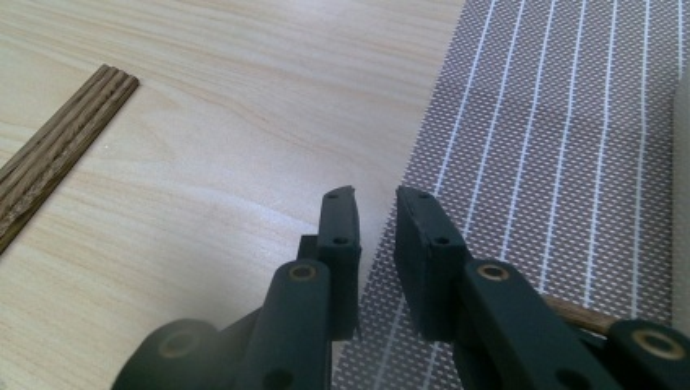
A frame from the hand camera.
Prompt: What distance is the placemat seen at 555,147 from the camera at?
[A] 23.2 cm
[B] 12.7 cm
[C] 3.8 cm
[D] 7.0 cm
Response: [B] 12.7 cm

Prompt: Give me the range from the camera to the surface at 563,161.
[A] 22.8 cm
[B] 6.8 cm
[C] 12.5 cm
Response: [C] 12.5 cm

Prompt: Distance of the surface at 430,286 from the lens?
[A] 7.4 cm
[B] 3.8 cm
[C] 14.4 cm
Response: [A] 7.4 cm

Prompt: how far away is the surface at 599,101 from the camera in this shot
[A] 13.4 cm
[B] 2.8 cm
[C] 29.3 cm
[D] 6.1 cm
Response: [A] 13.4 cm

Prompt: Where along the depth axis is the surface at 165,124, counting from the camera?
[A] 28.2 cm
[B] 14.4 cm
Response: [B] 14.4 cm

Prompt: Along the viewing direction, how far away is the surface at 267,130?
[A] 13.9 cm
[B] 29.4 cm
Response: [A] 13.9 cm

